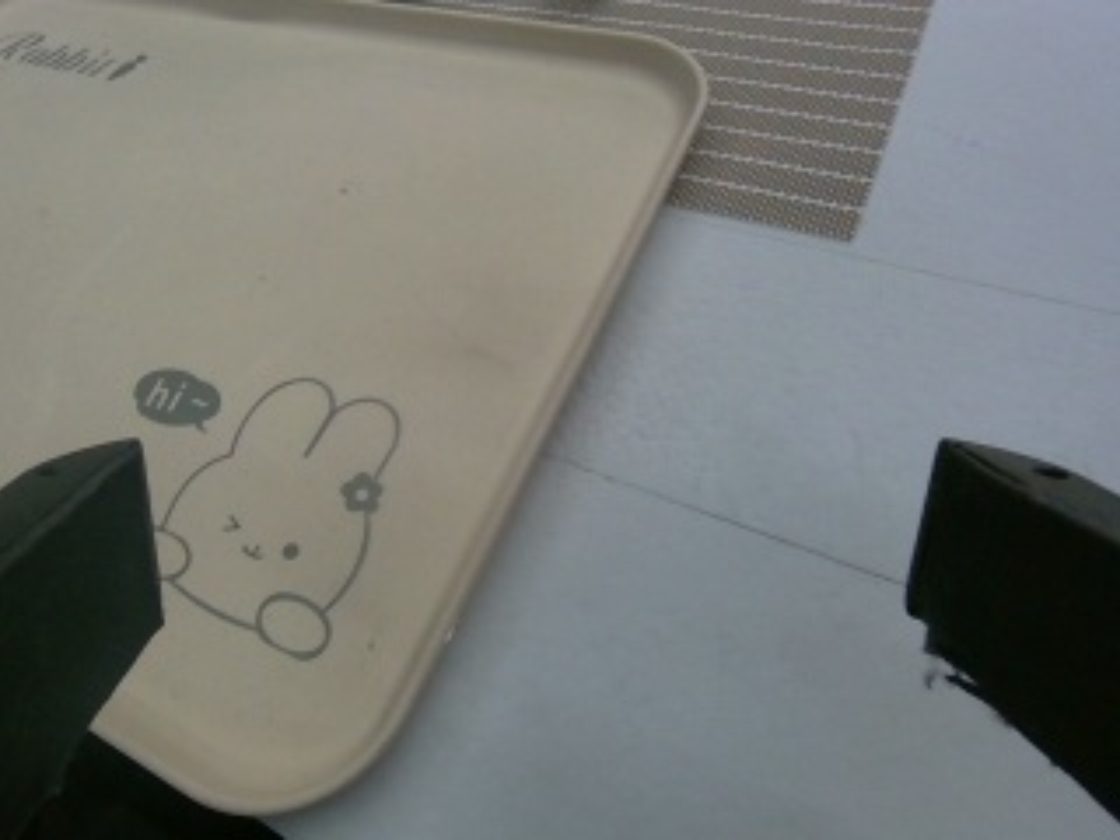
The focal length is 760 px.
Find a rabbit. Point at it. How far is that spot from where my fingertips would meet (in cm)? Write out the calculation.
Where the fingertips would meet: at (520, 463), depth ≈ 11.2 cm
Rabbit: at (267, 519), depth ≈ 20.7 cm
Forward = object depth - fingertip depth = 20.7 - 11.2 = 9.5 cm
Right of the fingertips ≈ -6.1 cm
Down from the fingertips ≈ 2.1 cm
Distance = sqrt(forward^2 + right^2 + down^2) = sqrt(9.5^2 + (-6.1)^2 + 2.1^2) = 11.5 cm
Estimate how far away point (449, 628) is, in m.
0.177
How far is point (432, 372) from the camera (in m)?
0.221
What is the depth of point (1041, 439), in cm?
18.3
